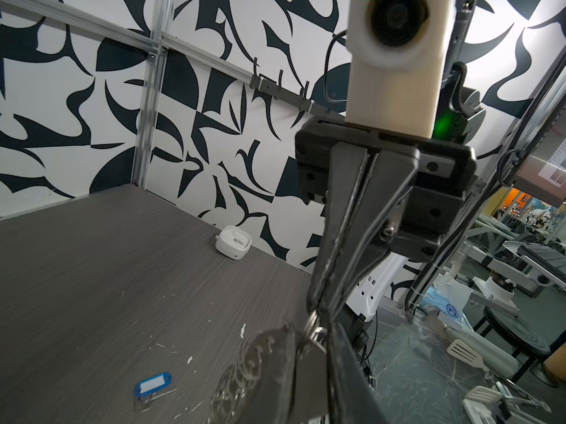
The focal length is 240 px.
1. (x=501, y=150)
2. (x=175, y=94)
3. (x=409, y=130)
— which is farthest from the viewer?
(x=175, y=94)

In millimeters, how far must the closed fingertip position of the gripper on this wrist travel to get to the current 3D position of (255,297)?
551

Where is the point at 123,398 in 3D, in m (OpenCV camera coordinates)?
(-0.226, 0.250, 0.383)

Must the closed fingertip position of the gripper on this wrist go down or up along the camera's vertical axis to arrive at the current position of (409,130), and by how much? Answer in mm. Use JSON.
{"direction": "up", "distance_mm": 90}

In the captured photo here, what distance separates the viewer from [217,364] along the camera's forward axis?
1.501ft

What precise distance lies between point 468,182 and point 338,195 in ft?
0.242

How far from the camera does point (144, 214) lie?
0.754m

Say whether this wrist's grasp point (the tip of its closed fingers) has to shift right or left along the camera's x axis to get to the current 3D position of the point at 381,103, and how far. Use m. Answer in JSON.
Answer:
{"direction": "right", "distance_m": 0.043}

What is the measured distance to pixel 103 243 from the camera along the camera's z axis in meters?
0.610

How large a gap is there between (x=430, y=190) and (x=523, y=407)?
2.742 ft

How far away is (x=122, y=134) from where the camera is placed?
79.0 cm

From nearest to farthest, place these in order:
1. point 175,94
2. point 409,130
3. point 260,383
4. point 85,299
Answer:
point 260,383, point 409,130, point 85,299, point 175,94

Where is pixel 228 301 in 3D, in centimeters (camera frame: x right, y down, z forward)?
(-12.2, 19.5, 58.3)

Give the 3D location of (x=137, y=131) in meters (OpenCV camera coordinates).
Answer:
(-0.472, -0.252, 0.834)

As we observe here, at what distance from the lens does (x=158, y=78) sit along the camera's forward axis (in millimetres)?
780

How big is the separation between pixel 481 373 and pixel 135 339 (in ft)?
2.862

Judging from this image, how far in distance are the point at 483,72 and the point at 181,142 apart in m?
0.905

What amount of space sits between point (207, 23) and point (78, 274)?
0.673 meters

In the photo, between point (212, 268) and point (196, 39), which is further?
point (196, 39)

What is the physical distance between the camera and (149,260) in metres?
0.612

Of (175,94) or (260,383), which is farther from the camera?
(175,94)

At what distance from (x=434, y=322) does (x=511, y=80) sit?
68.3 centimetres

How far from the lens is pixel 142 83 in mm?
771

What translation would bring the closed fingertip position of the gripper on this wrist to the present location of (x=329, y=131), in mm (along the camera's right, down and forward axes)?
(18, -92, 40)

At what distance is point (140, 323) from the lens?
481 millimetres

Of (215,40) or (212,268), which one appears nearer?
(212,268)

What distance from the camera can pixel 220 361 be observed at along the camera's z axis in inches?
18.28
